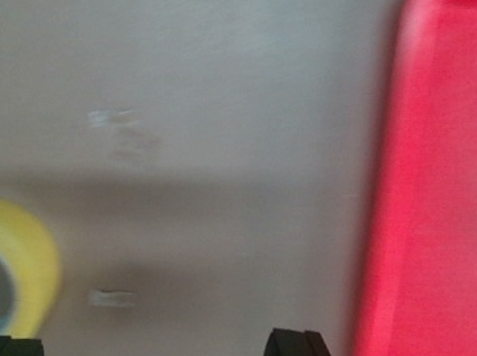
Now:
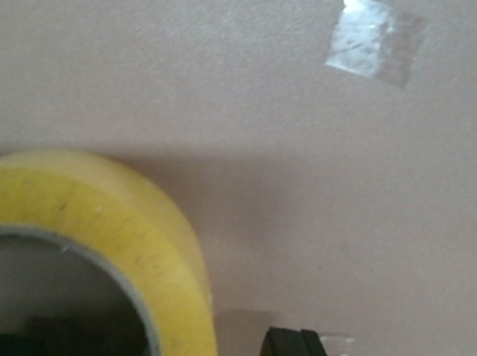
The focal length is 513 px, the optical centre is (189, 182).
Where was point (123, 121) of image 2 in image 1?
[17, 186]
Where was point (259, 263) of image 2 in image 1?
[85, 256]
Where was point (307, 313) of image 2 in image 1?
[111, 281]
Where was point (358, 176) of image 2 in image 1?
[132, 213]
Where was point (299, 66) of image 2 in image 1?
[100, 161]
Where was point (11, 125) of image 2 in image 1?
out of view
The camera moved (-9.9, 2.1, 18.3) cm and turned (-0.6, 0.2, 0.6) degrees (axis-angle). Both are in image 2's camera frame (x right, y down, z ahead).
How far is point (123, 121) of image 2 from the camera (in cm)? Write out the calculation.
Match in image 1: (17, 186)
Lens distortion: small
Corrected for the turn = (17, 186) rotated by (0.6, -0.2, -0.6) degrees = (15, 182)
Disparity in x = 15 - 123 = -108 px
Pixels from centre = 15 - 189 = -174 px
Depth = (focal length * move right - pixels from centre * move ahead) / disparity = (513 * (-9.9) - (-174) * 18.3) / (-108) = (-5078.7 - (-3184.2)) / (-108) = -1894.5 / (-108) = 17.5 cm
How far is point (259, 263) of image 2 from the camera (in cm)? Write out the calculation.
Match in image 1: (85, 256)
Lens distortion: small
Corrected for the turn = (85, 256) rotated by (0.6, -0.2, -0.6) degrees = (84, 252)
Disparity in x = 84 - 259 = -175 px
Pixels from centre = 84 - 189 = -105 px
Depth = (focal length * move right - pixels from centre * move ahead) / disparity = (513 * (-9.9) - (-105) * 18.3) / (-175) = (-5078.7 - (-1921.5)) / (-175) = -3157.2 / (-175) = 18.0 cm
